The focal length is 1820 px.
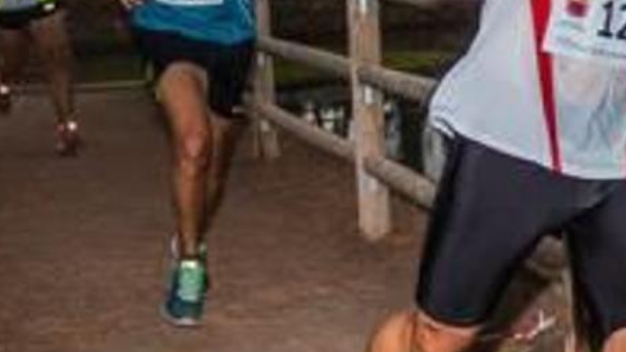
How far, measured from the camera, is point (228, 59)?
670 centimetres

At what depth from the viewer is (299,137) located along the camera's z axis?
10.1m

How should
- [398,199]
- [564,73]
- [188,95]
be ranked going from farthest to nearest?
1. [398,199]
2. [188,95]
3. [564,73]

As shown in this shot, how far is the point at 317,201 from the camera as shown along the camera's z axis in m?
9.89

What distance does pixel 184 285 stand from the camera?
6675 mm

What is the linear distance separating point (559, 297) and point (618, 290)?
290 centimetres

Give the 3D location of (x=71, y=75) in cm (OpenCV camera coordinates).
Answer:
(-154, -64, 1172)

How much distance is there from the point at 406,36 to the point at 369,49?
27.4 metres

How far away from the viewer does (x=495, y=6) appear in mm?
3644

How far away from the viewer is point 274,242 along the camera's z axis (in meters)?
8.77

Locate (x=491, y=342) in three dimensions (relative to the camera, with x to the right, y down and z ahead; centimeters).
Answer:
(64, 60, 651)

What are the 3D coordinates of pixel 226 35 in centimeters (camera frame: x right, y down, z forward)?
(-32, -52, 672)

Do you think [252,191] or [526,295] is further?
[252,191]

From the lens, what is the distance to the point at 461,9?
262 inches

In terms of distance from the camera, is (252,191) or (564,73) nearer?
(564,73)

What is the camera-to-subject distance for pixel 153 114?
45.3 feet

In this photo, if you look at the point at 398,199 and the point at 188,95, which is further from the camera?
the point at 398,199

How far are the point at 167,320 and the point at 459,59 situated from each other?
3.33m

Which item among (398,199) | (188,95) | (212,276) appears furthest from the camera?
(398,199)

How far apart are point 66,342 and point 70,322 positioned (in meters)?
0.33

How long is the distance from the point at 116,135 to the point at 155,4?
19.9 feet

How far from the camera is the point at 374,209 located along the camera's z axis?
861cm

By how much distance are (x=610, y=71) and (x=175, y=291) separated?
11.3 ft
